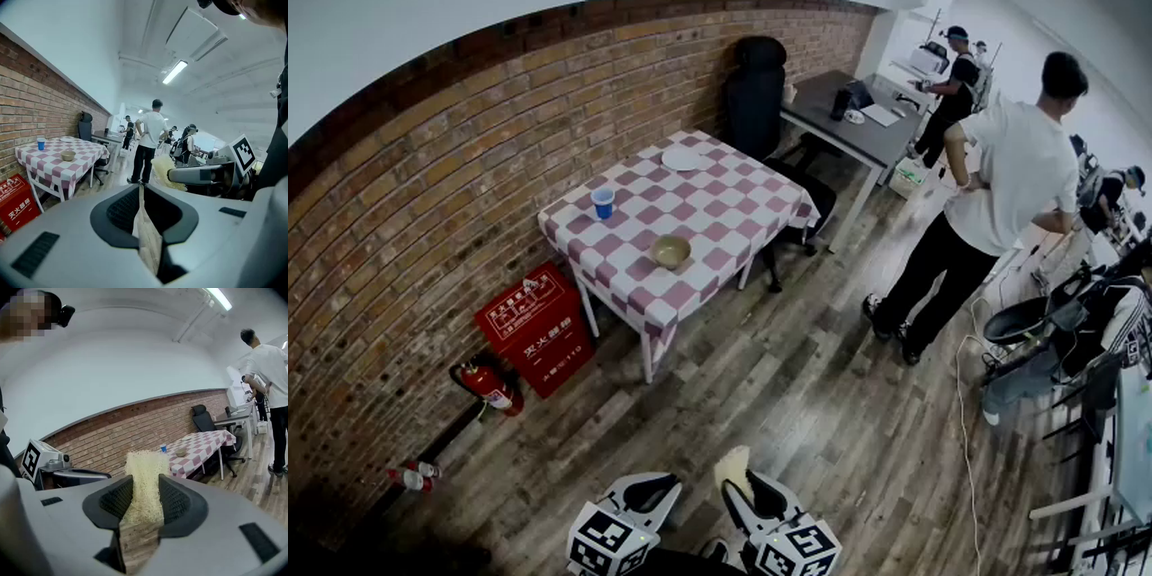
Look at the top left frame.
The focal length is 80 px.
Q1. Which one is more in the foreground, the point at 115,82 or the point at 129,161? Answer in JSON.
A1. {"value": "point at 115,82"}

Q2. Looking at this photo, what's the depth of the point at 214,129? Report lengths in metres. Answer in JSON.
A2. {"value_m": 4.12}

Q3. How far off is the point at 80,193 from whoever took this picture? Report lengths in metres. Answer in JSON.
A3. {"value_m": 1.02}

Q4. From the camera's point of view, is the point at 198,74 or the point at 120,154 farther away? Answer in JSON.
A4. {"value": "point at 120,154"}

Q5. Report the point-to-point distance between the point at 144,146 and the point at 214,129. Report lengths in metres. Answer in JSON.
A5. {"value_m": 4.86}

